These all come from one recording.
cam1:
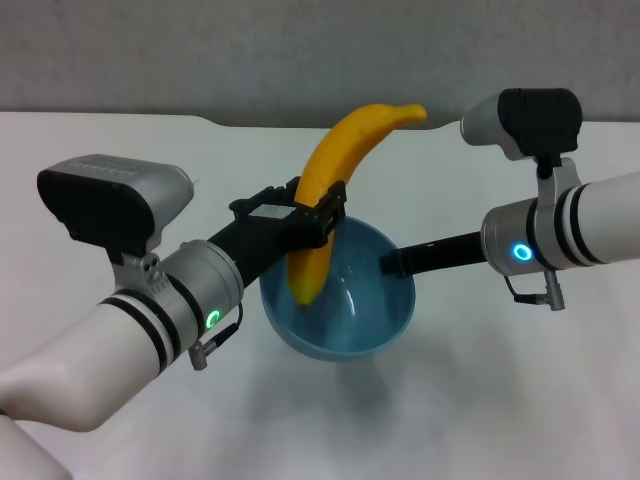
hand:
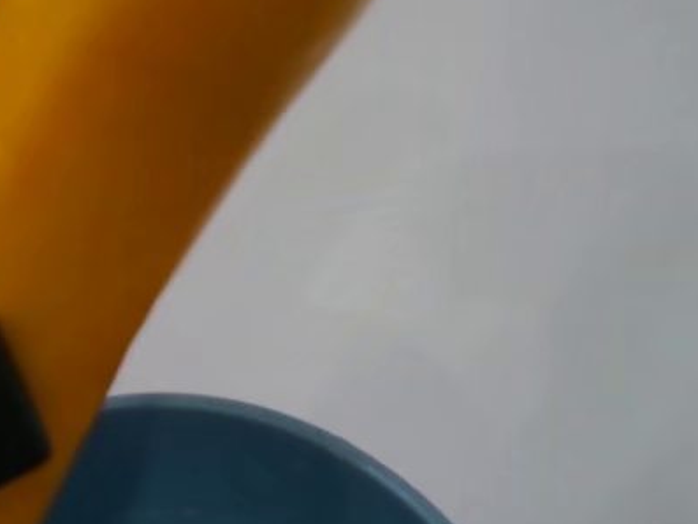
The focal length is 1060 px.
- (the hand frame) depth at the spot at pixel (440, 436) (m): 0.336
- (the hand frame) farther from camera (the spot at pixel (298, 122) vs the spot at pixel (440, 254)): spot at pixel (298, 122)
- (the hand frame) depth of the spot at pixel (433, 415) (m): 0.341
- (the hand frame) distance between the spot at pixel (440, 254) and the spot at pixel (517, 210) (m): 0.033
